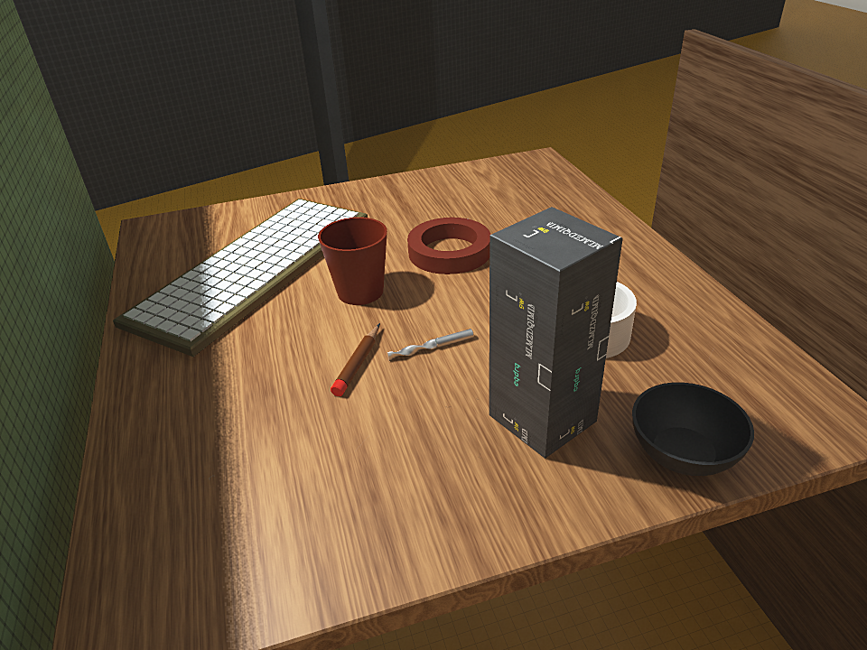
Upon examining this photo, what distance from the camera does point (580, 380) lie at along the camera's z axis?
0.577m

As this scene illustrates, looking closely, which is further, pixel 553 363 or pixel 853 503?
pixel 853 503

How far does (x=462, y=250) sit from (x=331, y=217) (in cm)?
22.6

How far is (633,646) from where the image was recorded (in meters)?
1.250

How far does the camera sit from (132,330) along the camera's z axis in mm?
781

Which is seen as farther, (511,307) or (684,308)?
(684,308)

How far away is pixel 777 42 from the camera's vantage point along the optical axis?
14.806ft

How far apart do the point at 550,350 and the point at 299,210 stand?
0.583m

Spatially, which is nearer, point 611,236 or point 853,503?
point 611,236

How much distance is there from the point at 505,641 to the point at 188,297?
90.4cm

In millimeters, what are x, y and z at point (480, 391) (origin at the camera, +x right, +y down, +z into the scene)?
(49, 68, 679)

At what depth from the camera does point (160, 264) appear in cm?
91.6

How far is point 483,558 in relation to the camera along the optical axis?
1.714ft

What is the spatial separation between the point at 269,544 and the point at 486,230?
0.518m

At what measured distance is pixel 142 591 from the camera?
513mm

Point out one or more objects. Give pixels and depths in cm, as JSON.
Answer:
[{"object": "bowl", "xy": [692, 428], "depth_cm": 61.6}, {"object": "cup", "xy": [358, 264], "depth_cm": 77.0}]

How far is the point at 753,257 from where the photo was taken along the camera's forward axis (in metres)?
1.108

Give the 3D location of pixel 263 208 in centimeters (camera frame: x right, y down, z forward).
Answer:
(-26.9, -18.4, 104.2)
